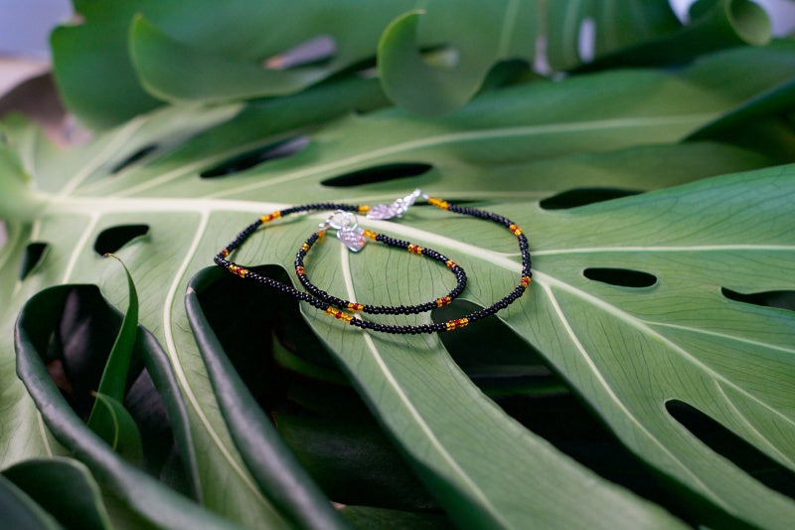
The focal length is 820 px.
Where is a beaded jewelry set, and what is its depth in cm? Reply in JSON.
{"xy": [358, 241], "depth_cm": 24.2}
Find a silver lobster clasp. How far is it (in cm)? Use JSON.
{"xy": [395, 206], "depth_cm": 25.7}
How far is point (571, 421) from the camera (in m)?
0.240
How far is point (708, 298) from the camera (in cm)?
21.7
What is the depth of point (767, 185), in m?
0.228
